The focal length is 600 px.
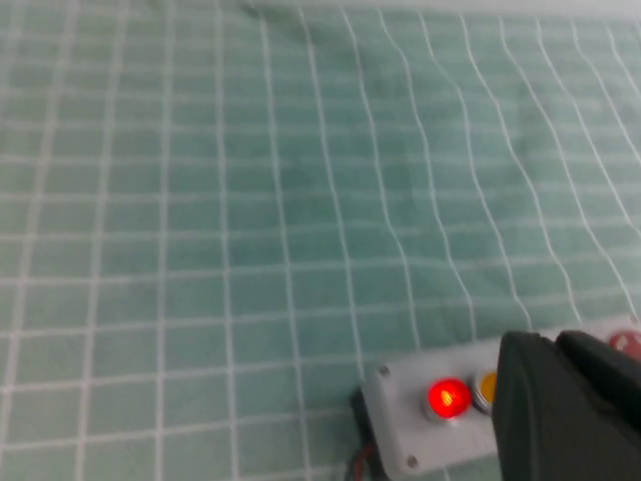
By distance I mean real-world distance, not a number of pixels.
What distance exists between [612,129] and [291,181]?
1.120 ft

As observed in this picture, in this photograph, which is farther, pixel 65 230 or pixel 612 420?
pixel 65 230

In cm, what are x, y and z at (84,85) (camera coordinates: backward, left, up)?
(-55.3, 20.7, 14.7)

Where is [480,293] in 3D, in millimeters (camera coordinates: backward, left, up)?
(-494, -135, -36)

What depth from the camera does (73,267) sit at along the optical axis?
45.3 centimetres

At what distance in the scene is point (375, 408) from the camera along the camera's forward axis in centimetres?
38.2

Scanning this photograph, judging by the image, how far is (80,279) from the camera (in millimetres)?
448

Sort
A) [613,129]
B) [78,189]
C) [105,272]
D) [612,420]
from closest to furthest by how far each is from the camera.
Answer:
[612,420]
[105,272]
[78,189]
[613,129]

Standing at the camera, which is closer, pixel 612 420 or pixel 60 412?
pixel 612 420

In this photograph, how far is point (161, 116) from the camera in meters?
0.55

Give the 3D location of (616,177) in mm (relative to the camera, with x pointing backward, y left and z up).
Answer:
(-587, -290, 68)

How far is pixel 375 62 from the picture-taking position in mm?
626

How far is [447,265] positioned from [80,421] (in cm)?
29.9

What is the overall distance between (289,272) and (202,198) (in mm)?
98

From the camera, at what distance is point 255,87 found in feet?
1.92

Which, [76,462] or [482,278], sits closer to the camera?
[76,462]

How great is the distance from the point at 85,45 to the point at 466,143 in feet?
1.23

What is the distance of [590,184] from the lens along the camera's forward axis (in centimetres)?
57.7

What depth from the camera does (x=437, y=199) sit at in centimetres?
54.0

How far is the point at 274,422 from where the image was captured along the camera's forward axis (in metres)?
0.41

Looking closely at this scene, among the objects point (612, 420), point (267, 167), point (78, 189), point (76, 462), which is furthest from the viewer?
point (267, 167)

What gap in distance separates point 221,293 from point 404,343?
0.469ft

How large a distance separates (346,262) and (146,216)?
0.16m
